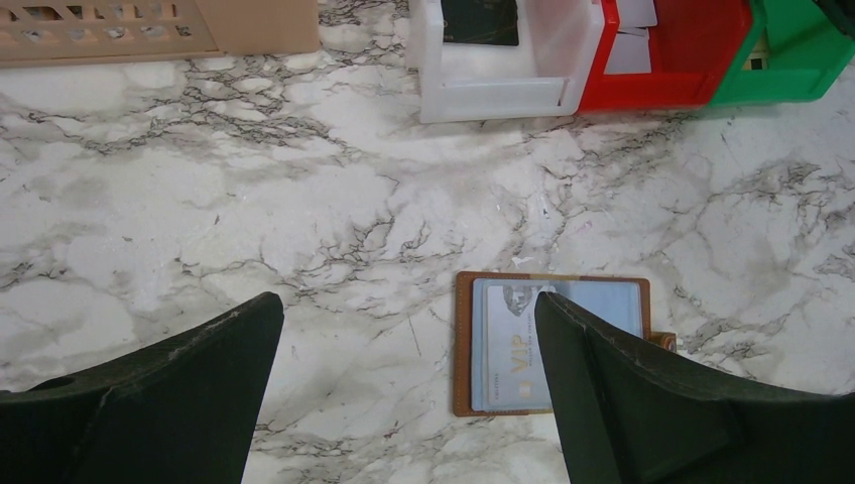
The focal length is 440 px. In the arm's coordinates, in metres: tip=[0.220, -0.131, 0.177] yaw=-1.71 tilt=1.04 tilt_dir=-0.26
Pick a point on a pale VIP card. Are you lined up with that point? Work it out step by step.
Pale VIP card: pixel (517, 388)
Going straight down, the gripper lands at: (372, 309)
Offset right in the image: about 0.105 m
Offset up in the image: about -0.057 m
Image right, in the arm's axes = (cos(yaw), sin(yaw)) = (cos(-1.71), sin(-1.71)) = (-0.139, -0.990)
Image up, in the arm's axes = (-sin(yaw), cos(yaw)) = (0.990, -0.139)
Move = offset right * image right + offset up * image up = 0.105 * (-0.139, -0.990) + (-0.057) * (0.990, -0.139) = (-0.071, -0.096) m
New position = tip + move = (0.220, -0.131) + (-0.071, -0.096) = (0.149, -0.227) m
Distance to move = sqrt((-0.071)^2 + (-0.096)^2) = 0.119 m
Lined up (within 0.02 m)? 0.119 >= 0.02, so no
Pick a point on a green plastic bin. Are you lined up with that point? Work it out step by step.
Green plastic bin: pixel (812, 50)
Going straight down, the gripper lands at: (372, 309)
Offset right in the image: about 0.367 m
Offset up in the image: about 0.219 m
Image right, in the arm's axes = (cos(yaw), sin(yaw)) = (cos(-1.71), sin(-1.71)) = (-0.139, -0.990)
Image up, in the arm's axes = (-sin(yaw), cos(yaw)) = (0.990, -0.139)
Move = offset right * image right + offset up * image up = 0.367 * (-0.139, -0.990) + 0.219 * (0.990, -0.139) = (0.166, -0.394) m
New position = tip + move = (0.220, -0.131) + (0.166, -0.394) = (0.386, -0.525) m
Distance to move = sqrt(0.166^2 + (-0.394)^2) = 0.428 m
Lined up (within 0.02 m)? 0.428 >= 0.02, so no
